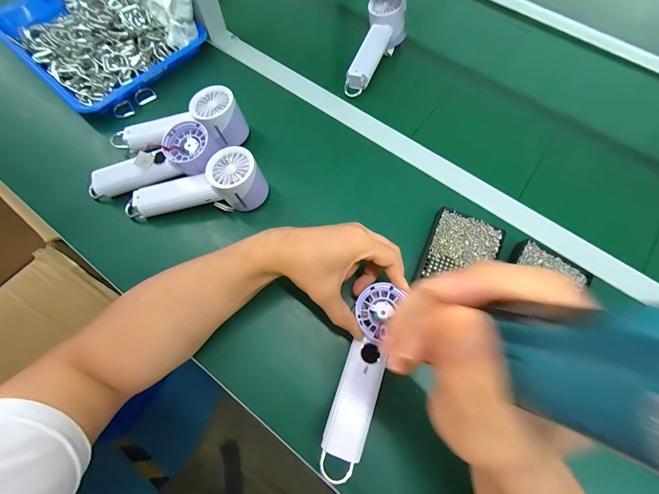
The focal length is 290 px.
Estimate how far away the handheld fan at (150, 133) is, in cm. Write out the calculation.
Edges: (109, 139), (249, 129)
Actual size: about 20.9 cm
Size in pixels = sqrt((249 - 109)^2 + (139 - 129)^2) = 140 px
Depth = focal length * actual size / size in pixels = 290 * 20.9 / 140 = 43.3 cm
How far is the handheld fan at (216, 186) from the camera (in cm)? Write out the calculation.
Edges: (129, 217), (254, 158)
Actual size: about 18.3 cm
Size in pixels = sqrt((254 - 129)^2 + (217 - 158)^2) = 138 px
Depth = focal length * actual size / size in pixels = 290 * 18.3 / 138 = 38.5 cm
